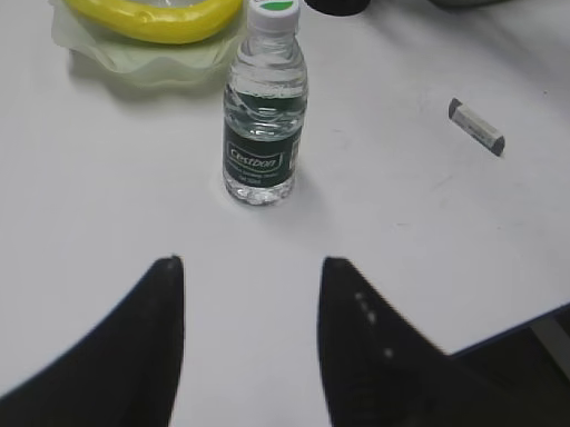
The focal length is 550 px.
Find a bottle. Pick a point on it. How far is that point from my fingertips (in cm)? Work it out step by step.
Where the fingertips would meet: at (250, 310), depth: about 12.0 cm
Bottle: at (264, 105), depth: about 35.5 cm
Forward = object depth - fingertip depth = 35.5 - 12.0 = 23.5 cm
Right of the fingertips: about 1.4 cm
Down from the fingertips: about -6.4 cm
Straight-line distance = sqrt(forward^2 + right^2 + down^2) = sqrt(23.5^2 + 1.4^2 + (-6.4)^2) = 24.4 cm
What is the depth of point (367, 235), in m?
0.417
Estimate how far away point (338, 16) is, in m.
0.608
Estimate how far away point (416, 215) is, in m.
0.431
